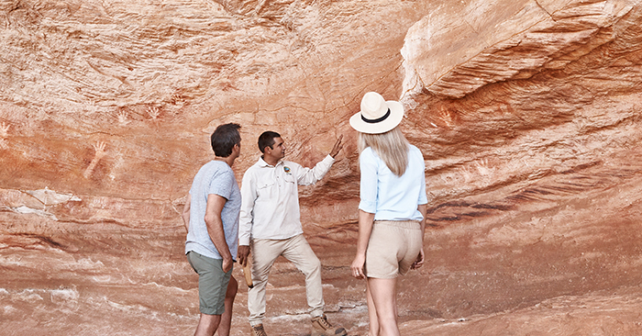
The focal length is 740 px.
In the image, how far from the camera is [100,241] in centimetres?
673

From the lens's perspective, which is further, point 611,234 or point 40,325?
point 40,325

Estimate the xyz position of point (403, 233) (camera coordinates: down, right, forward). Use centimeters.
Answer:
(33, 42, 373)

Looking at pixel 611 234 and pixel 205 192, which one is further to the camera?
pixel 611 234

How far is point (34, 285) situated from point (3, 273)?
1.04 ft

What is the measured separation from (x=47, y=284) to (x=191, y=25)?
261 centimetres

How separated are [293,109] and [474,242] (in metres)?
2.01

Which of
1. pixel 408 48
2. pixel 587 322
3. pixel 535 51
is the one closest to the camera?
pixel 587 322

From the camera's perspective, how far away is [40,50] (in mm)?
6687

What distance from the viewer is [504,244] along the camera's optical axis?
5.75 m

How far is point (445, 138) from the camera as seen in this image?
19.1 ft

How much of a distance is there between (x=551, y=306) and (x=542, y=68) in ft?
5.33

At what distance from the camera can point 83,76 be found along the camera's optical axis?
6805mm

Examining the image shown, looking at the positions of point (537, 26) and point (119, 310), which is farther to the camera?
point (119, 310)

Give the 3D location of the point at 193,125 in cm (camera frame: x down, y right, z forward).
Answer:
(-40, -117, 685)

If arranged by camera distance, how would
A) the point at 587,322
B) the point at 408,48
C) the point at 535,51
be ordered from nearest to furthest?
the point at 587,322, the point at 535,51, the point at 408,48

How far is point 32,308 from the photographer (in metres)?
6.48

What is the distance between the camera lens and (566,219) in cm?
550

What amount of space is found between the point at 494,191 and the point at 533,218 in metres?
0.38

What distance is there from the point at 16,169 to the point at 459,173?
399 centimetres

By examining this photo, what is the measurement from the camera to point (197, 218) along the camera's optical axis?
432cm

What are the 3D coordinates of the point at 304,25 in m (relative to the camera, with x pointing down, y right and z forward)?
(-1.27, -0.15, 6.54)

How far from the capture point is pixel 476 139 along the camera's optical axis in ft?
18.9
